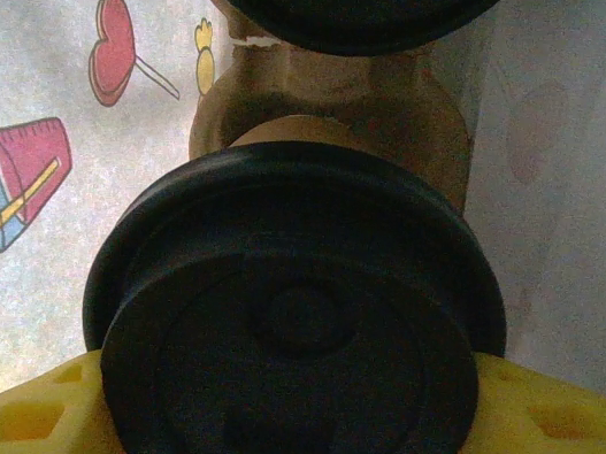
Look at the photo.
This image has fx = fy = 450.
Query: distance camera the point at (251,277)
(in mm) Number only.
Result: 71
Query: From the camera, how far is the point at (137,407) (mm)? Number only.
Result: 83
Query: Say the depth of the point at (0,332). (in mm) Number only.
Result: 85
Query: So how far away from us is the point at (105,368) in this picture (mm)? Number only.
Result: 80
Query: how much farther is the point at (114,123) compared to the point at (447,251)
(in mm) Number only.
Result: 40
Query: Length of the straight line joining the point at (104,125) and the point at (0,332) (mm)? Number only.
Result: 58
